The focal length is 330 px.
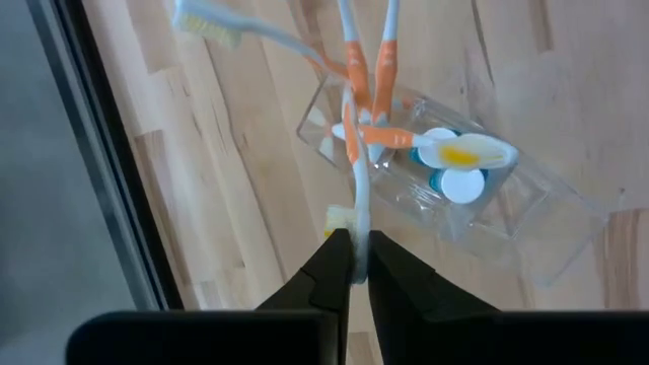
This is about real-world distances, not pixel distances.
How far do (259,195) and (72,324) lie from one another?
2077mm

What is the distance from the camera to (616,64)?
22.8cm

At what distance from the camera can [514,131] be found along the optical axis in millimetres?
253

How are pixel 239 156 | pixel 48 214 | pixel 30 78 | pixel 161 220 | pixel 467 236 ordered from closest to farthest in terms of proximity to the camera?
pixel 467 236, pixel 239 156, pixel 161 220, pixel 30 78, pixel 48 214

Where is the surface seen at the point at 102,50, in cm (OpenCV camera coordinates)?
(-23.9, -14.4, 34.6)

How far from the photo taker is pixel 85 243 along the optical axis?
162.8 cm

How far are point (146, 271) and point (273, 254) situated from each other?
15.1cm

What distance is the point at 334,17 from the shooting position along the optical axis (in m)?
0.275

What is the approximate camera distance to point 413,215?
0.286m

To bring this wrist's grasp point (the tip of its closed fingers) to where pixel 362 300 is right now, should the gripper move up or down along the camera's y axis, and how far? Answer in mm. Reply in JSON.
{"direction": "down", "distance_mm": 91}

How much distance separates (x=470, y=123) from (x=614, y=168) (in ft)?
0.349

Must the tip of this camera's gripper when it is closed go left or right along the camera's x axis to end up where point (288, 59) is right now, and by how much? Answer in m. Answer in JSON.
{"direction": "left", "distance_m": 0.045}

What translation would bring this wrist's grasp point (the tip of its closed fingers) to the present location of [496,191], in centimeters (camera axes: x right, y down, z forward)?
(12.4, -1.5, 15.0)

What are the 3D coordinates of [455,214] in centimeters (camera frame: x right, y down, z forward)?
(10.8, 2.4, 27.6)

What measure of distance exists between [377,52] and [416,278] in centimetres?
23.7

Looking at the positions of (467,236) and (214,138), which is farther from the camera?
(214,138)

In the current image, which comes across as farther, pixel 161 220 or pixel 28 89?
pixel 28 89

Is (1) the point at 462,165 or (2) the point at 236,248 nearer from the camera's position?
(1) the point at 462,165

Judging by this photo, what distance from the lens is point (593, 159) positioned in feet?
0.792

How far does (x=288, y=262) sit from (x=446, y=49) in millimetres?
238

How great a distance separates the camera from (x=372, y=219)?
297 mm

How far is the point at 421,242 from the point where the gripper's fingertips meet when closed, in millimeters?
195

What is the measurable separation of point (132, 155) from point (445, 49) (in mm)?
333

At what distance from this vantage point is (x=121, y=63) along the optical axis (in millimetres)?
343

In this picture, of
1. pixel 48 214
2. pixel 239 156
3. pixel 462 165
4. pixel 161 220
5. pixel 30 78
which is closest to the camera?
pixel 462 165

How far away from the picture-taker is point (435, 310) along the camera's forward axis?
58 mm

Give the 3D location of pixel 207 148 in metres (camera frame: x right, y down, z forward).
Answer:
(-0.122, -0.037, 0.332)
